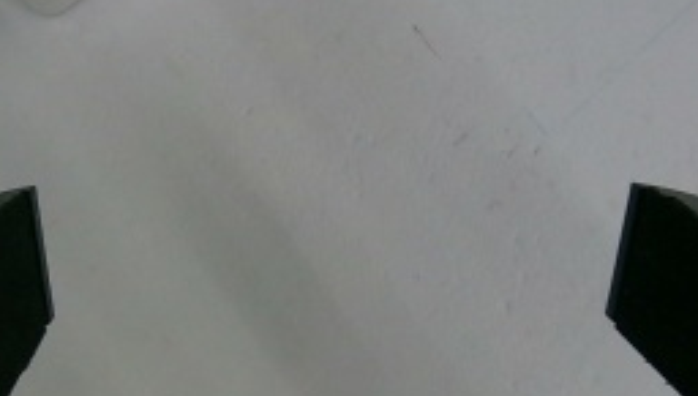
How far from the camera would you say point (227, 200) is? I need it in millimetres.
210
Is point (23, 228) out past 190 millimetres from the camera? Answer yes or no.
no
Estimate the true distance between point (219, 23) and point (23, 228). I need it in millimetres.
144
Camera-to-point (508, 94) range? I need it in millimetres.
235
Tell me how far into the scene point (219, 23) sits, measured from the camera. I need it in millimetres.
212
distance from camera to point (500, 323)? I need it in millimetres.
231
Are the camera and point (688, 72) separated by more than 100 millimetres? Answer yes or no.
yes
